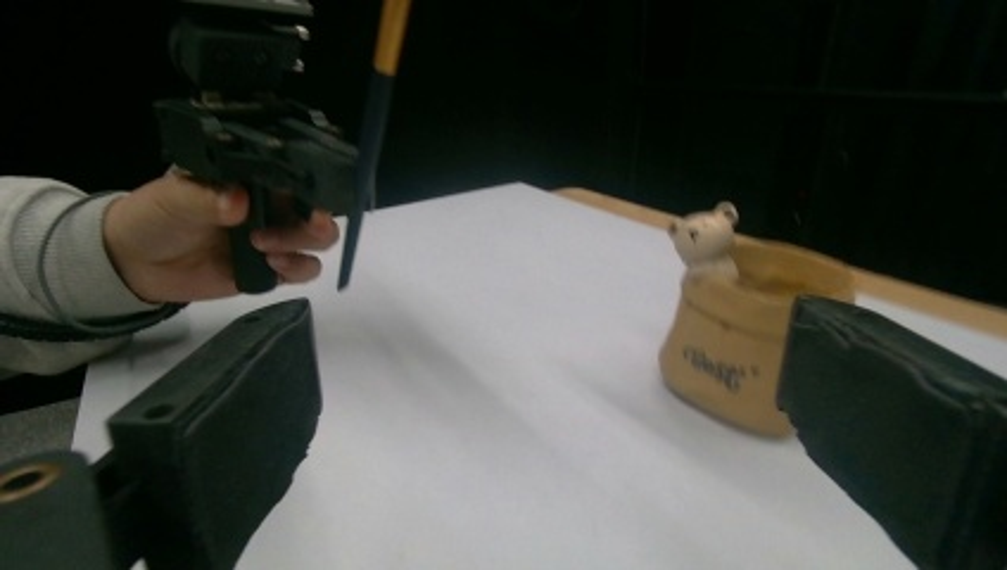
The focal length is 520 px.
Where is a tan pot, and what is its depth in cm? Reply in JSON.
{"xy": [723, 350], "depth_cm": 24.8}
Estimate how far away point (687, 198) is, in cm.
164.9
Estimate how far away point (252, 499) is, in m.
0.07
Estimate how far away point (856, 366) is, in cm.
7.5
